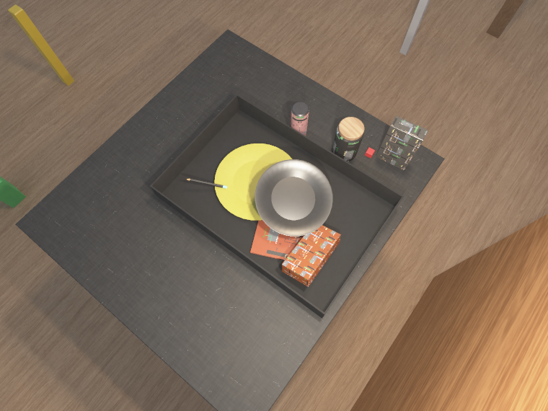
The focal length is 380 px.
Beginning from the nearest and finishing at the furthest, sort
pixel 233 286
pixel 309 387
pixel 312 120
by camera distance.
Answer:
1. pixel 233 286
2. pixel 312 120
3. pixel 309 387

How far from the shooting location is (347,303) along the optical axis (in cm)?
189.6

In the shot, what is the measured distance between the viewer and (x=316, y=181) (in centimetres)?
109.0

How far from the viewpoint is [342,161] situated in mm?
1128

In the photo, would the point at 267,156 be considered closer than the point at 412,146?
No

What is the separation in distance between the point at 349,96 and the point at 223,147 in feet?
4.568

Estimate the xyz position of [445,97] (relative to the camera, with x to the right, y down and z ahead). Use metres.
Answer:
(1.053, -0.663, 2.362)

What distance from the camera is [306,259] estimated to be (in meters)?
1.001

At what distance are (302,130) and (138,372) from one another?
1380mm

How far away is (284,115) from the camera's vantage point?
4.180ft

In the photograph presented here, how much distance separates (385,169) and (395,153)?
67mm

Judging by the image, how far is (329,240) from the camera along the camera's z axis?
3.399 feet

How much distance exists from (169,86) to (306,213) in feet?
2.210

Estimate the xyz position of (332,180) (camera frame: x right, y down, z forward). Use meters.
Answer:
(0.178, -0.076, 1.178)

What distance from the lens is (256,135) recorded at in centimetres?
124.2

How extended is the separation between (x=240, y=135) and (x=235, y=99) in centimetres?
11.6

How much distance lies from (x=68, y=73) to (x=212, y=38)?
927 mm

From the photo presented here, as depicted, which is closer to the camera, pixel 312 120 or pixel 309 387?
pixel 312 120

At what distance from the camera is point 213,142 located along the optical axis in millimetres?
1234

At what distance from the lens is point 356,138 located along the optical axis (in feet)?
3.559

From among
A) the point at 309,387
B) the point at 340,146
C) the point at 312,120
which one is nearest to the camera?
the point at 340,146

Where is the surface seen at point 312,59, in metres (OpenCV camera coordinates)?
(0.250, -0.946, 2.489)

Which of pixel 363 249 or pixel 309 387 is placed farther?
pixel 309 387
